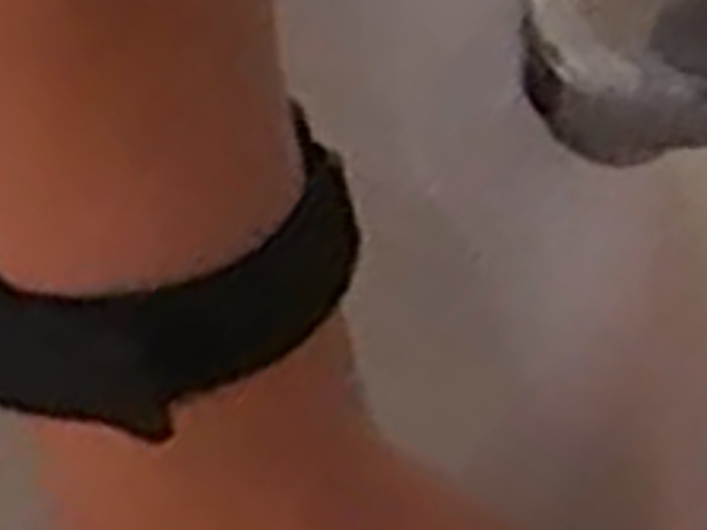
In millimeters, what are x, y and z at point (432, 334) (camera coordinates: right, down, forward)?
(20, 17, 528)

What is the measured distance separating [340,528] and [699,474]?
129 millimetres

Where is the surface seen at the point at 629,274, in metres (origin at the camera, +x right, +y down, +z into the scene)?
(0.062, 0.002, 0.479)

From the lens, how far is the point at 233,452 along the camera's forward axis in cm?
36.4

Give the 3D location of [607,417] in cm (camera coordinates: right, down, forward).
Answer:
(5.9, 3.5, 49.5)

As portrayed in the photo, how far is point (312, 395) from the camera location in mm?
369

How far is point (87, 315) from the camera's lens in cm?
33.0

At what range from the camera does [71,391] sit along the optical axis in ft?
1.10

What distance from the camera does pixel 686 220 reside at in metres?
0.46

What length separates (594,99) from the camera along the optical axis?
0.29 m

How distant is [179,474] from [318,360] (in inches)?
1.21

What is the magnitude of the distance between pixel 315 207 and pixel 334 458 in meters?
0.05

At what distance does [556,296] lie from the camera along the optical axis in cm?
50.2

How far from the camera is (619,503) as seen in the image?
49.4 cm

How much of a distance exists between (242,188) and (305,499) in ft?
0.24

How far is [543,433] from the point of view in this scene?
0.51 meters
